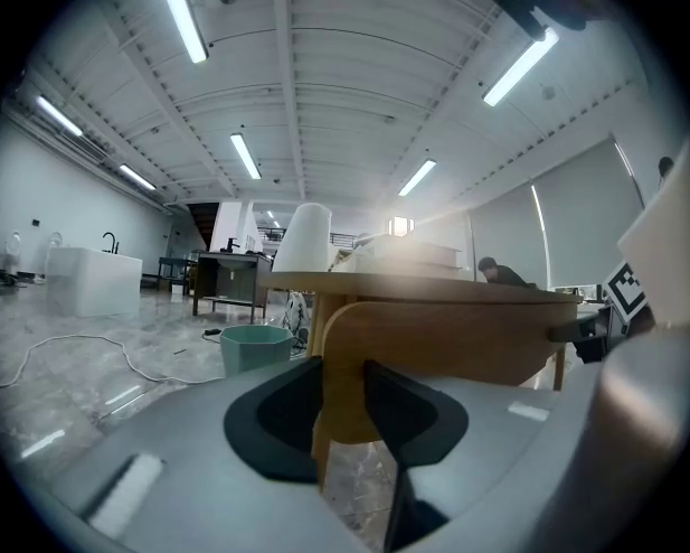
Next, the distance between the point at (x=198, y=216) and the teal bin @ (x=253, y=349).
Roughly 6.01m
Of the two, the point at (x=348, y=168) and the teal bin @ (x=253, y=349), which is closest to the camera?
The teal bin @ (x=253, y=349)
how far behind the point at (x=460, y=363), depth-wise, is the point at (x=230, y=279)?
Roughly 1.75m
